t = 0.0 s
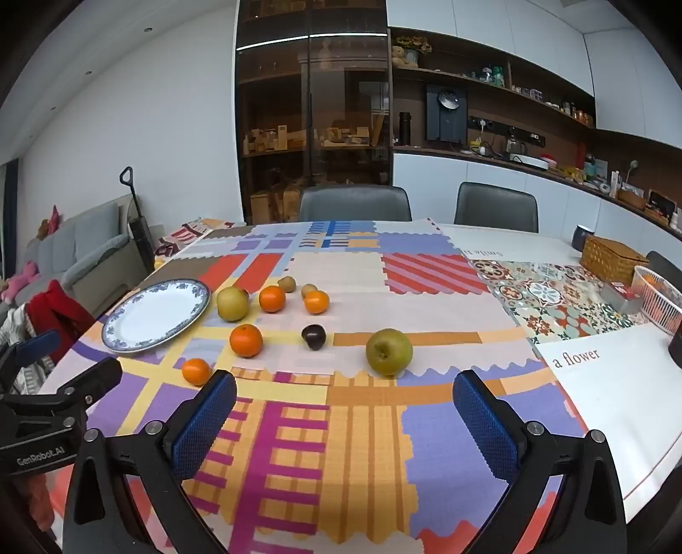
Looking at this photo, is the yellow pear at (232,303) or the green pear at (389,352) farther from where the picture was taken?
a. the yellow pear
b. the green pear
a.
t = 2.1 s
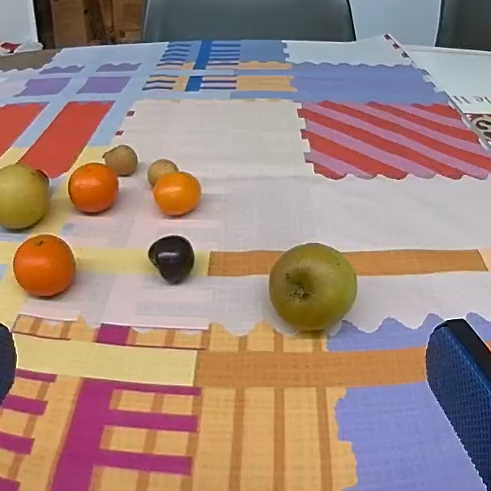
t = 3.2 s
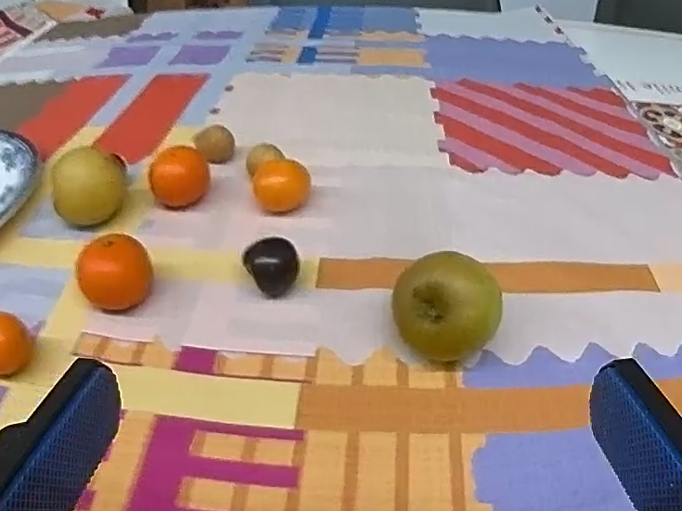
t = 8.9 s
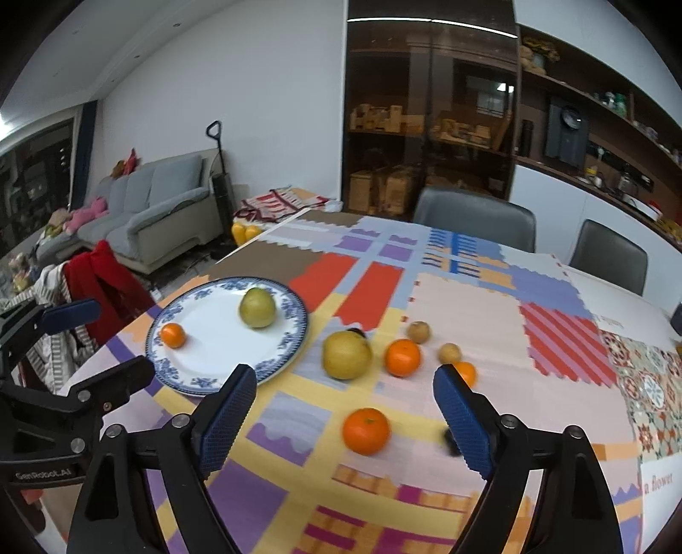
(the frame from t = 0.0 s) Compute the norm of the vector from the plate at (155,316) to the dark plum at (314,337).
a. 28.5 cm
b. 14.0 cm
a.
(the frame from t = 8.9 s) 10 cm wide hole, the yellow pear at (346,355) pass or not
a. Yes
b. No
a.
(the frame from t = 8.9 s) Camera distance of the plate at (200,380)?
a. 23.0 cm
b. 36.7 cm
a.
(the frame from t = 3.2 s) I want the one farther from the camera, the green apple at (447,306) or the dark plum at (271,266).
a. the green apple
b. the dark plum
b.
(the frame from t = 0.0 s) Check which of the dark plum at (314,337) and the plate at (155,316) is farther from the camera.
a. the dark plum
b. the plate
b.
